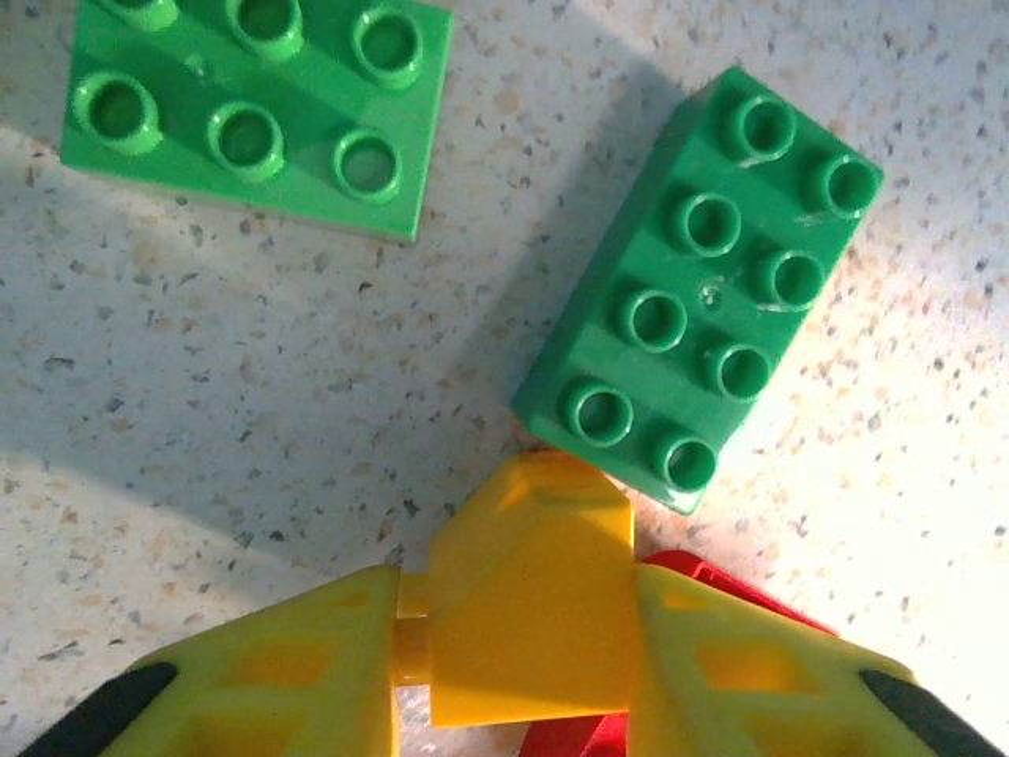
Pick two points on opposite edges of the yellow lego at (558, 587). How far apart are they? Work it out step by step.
Physical size ≈ 2.9 cm
Endpoints: (429, 591), (631, 586)
Apparent size = √((631 − 429)² + (591 − 586)²) = 202 px
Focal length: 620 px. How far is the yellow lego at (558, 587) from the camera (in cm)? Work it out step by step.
Distance from the camera = focal length × physical size ÷ apparent size = 620 × 2.9 ÷ 202 = 8.9 cm
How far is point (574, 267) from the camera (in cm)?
11.1
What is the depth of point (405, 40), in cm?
8.3
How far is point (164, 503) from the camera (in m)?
0.106
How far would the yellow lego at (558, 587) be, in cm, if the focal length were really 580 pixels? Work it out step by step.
Distance from the camera = focal length × physical size ÷ apparent size = 580 × 2.9 ÷ 202 = 8.3 cm
